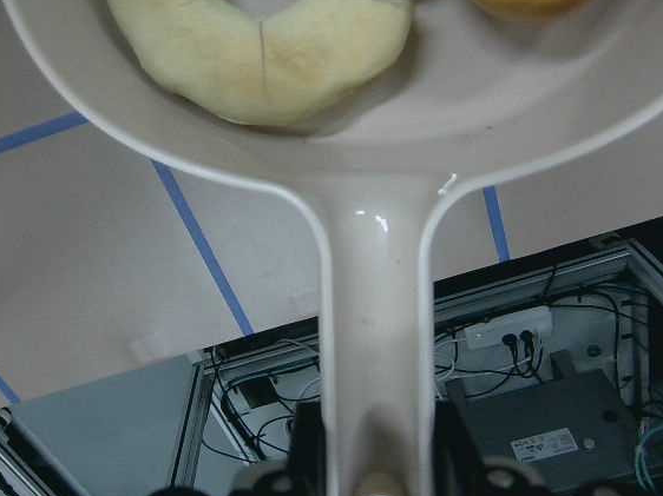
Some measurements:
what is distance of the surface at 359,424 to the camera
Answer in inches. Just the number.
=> 5.5
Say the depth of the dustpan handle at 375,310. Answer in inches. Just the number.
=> 5.7
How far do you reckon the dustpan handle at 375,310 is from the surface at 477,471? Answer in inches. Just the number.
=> 1.8
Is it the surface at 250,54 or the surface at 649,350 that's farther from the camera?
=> surface at 649,350
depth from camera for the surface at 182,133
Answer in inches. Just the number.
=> 6.8
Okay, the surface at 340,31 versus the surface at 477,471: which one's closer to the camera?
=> surface at 477,471
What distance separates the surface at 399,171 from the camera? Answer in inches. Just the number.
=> 6.7
